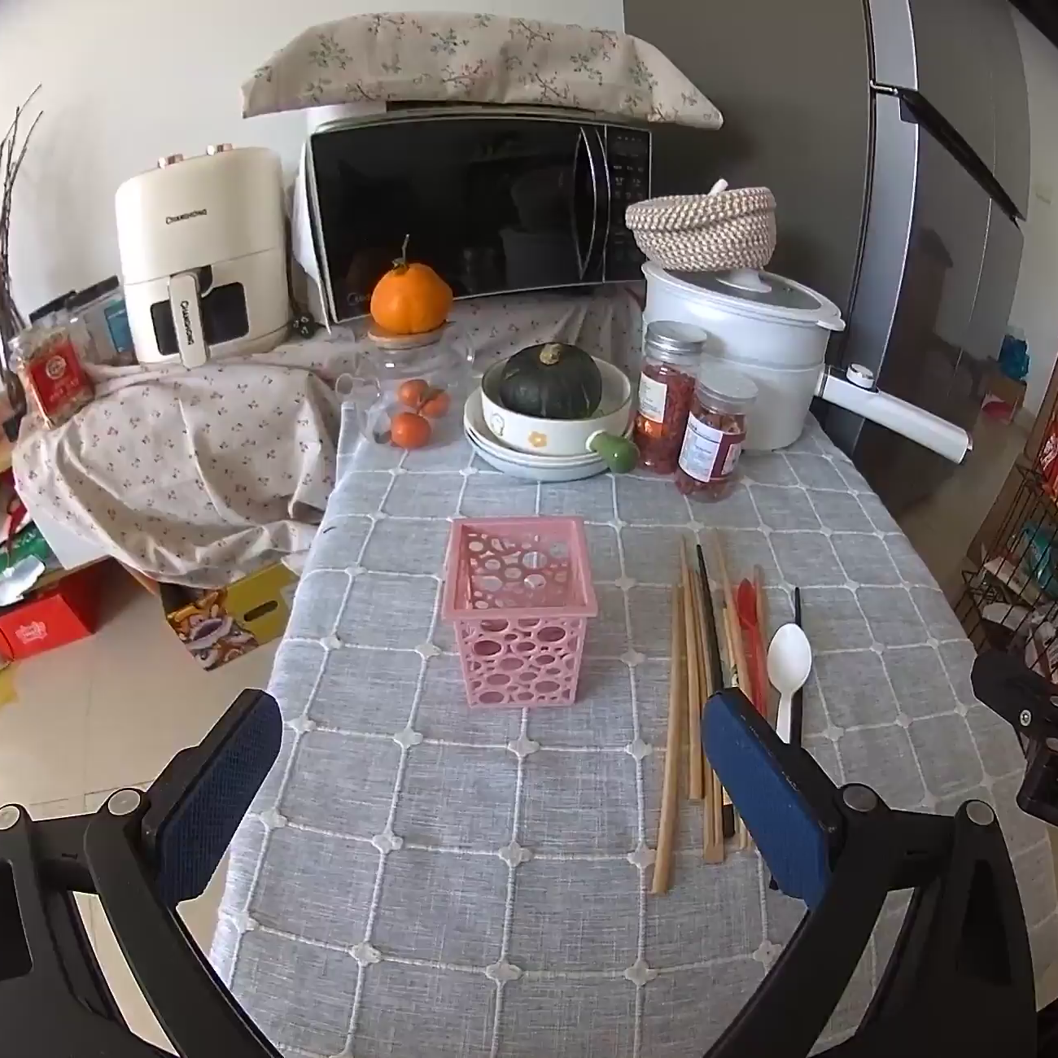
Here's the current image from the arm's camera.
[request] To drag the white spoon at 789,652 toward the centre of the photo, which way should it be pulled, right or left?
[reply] Left
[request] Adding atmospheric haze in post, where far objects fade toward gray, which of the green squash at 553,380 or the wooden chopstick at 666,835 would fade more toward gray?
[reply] The green squash
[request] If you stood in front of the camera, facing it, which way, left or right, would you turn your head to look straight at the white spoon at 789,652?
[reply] Left
